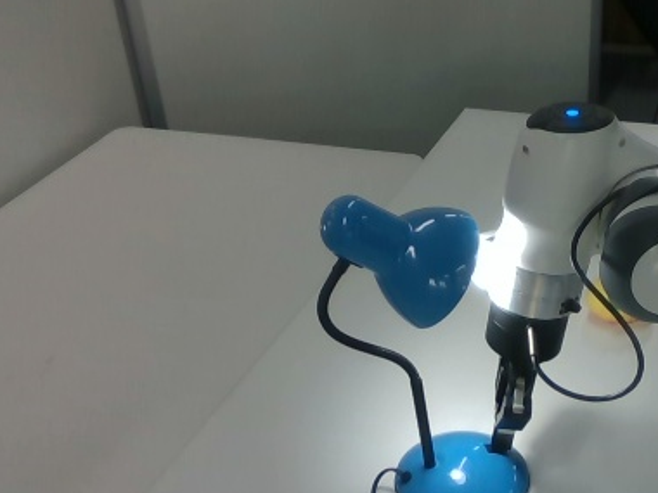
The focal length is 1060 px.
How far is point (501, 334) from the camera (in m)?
0.964
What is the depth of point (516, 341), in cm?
95.8
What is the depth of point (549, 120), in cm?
85.4
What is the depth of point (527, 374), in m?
0.978
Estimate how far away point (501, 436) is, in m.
1.052
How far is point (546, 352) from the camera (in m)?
0.968
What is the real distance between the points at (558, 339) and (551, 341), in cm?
1.1
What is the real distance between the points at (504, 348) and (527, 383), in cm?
4.0
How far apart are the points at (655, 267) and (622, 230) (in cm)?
4.1
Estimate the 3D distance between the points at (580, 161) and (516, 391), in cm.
23.3
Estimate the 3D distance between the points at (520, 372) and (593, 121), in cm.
24.2
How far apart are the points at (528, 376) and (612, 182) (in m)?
0.198
